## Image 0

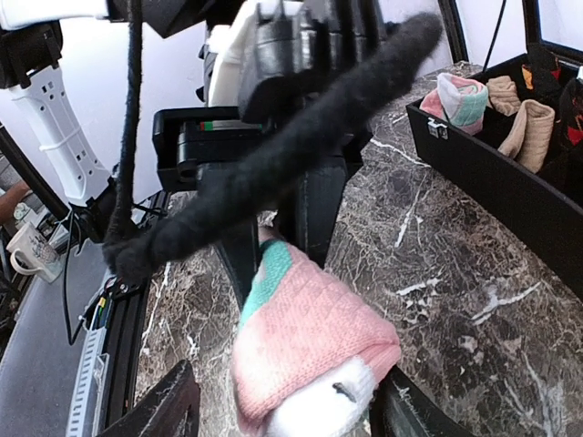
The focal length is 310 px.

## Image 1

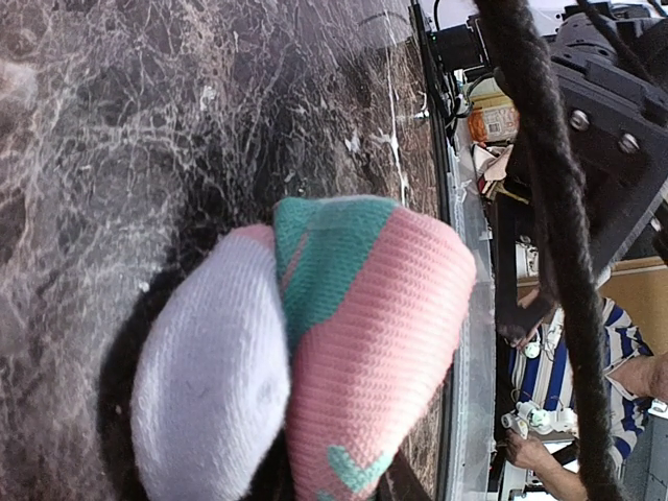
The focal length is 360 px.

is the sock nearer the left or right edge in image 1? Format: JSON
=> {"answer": "left"}
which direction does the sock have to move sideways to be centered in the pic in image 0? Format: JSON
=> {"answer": "left"}
